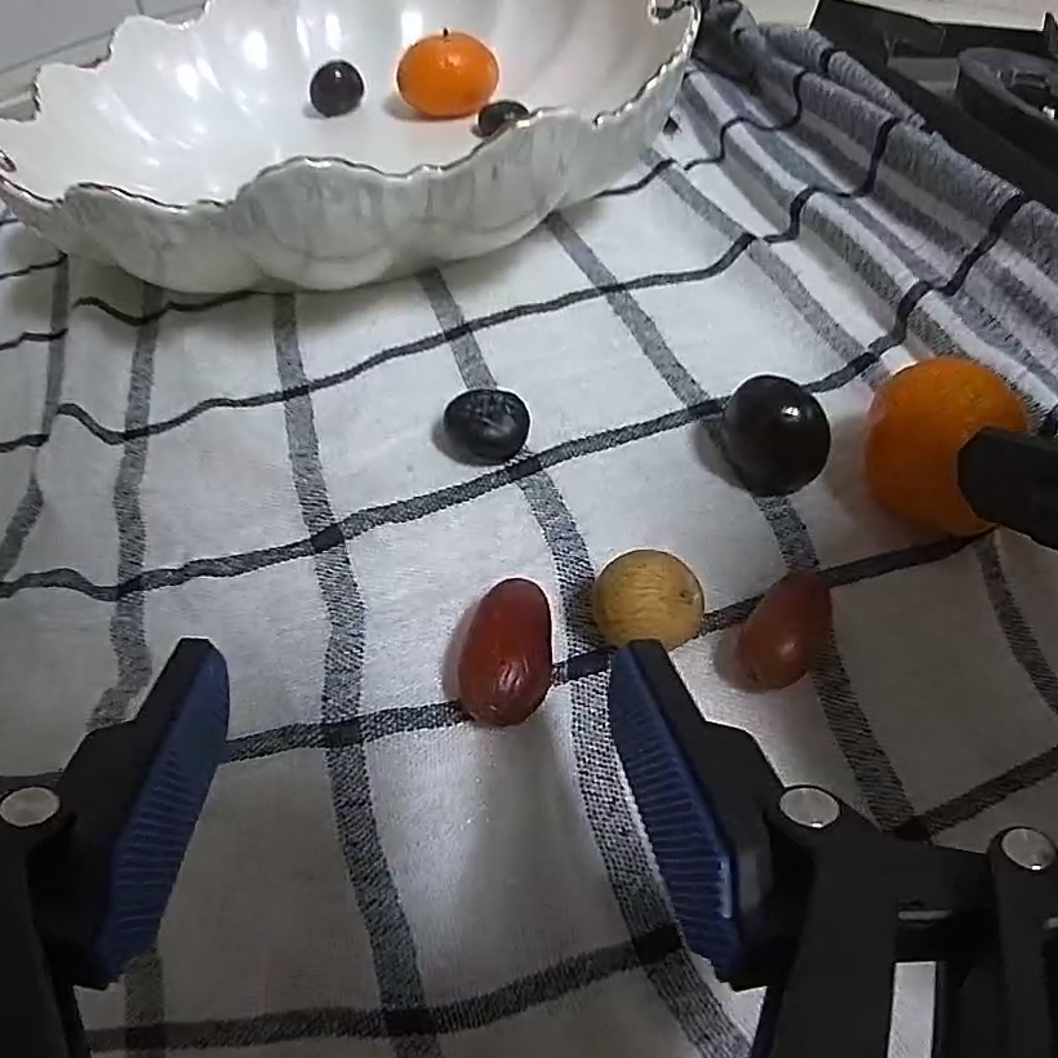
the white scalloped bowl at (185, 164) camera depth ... 34 centimeters
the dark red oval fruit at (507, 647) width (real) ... 2 centimeters
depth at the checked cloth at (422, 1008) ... 12 centimeters
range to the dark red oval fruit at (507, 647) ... 15 centimeters
